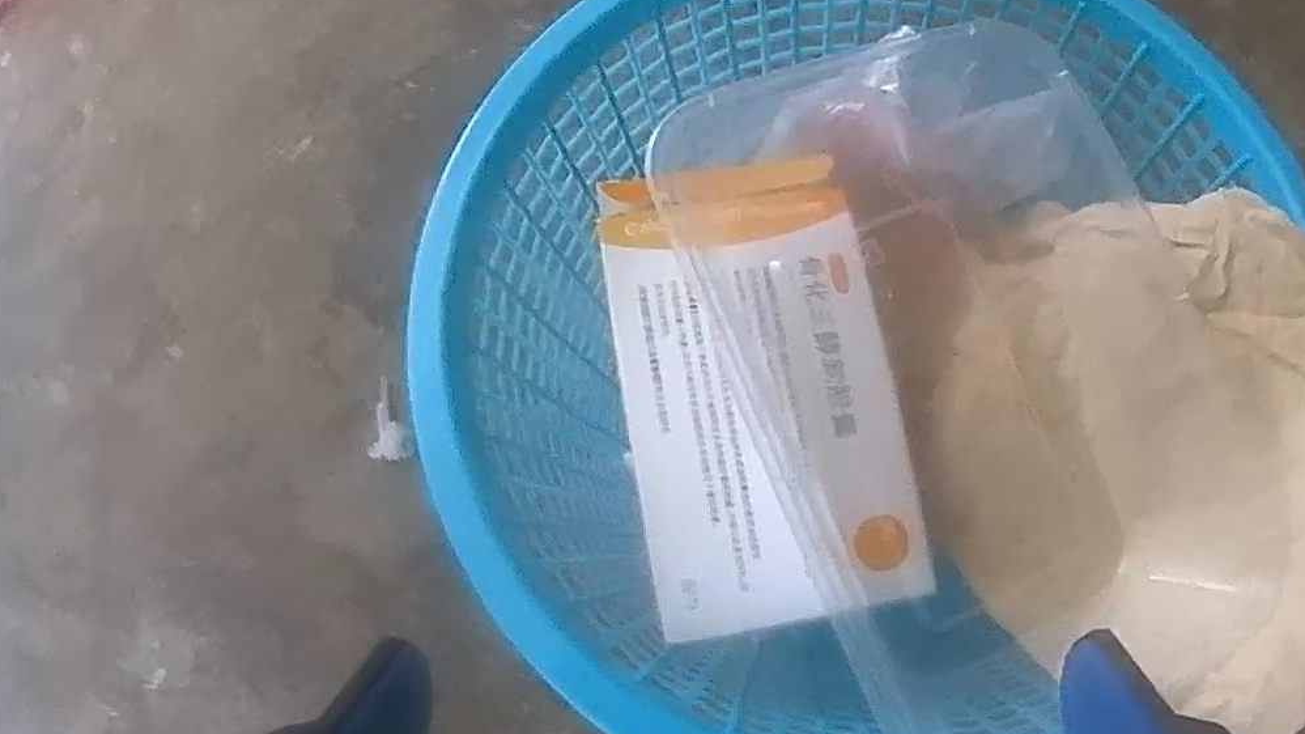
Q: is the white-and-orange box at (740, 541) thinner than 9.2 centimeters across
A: yes
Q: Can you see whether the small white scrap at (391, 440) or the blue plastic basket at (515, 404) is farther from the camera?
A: the small white scrap
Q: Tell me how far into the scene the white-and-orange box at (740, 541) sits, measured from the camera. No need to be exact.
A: about 20 centimeters
